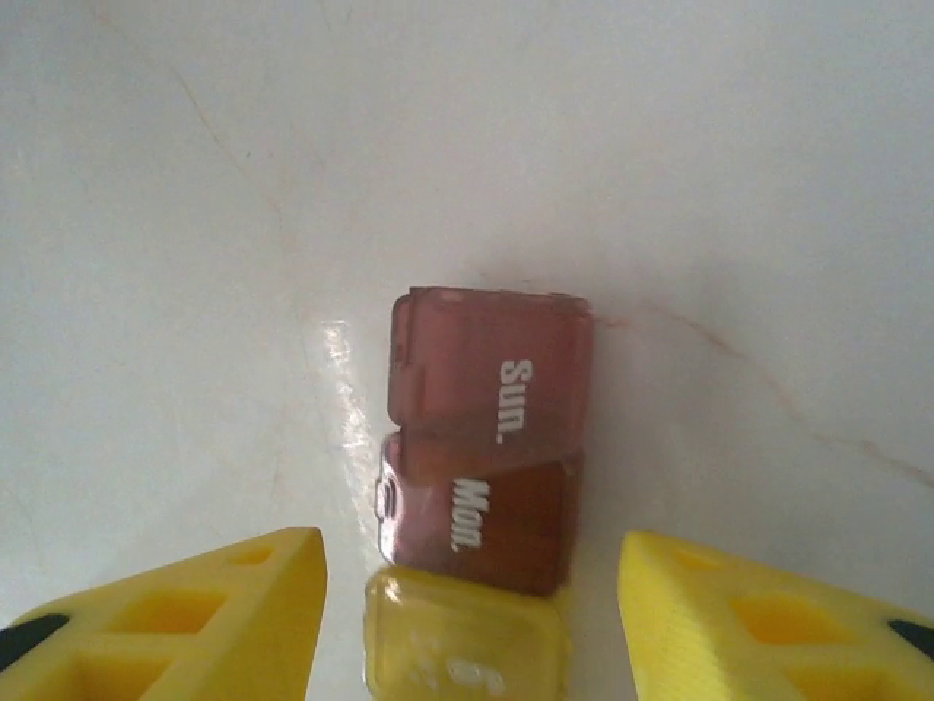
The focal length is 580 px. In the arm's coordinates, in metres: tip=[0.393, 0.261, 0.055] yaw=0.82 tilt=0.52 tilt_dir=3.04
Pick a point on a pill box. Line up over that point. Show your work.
Pill box: at (496, 438)
Spot straight below the gripper: (495, 527)
Error right in the picture: about 0.000 m
Error up in the picture: about 0.016 m
Picture right, in the arm's axes = (cos(yaw), sin(yaw)) = (cos(0.82), sin(0.82)) = (0.682, 0.731)
Picture up, in the arm's axes = (-sin(yaw), cos(yaw)) = (-0.731, 0.682)
Move = error right * picture right + error up * picture up = 0.000 * (0.682, 0.731) + 0.016 * (-0.731, 0.682) = (-0.012, 0.011) m
New position = tip + move = (0.393, 0.261) + (-0.012, 0.011) = (0.381, 0.272) m
Distance to move = sqrt((-0.012)^2 + 0.011^2) = 0.016 m
Lined up already (within 0.02 m)? 0.016 < 0.02, so yes
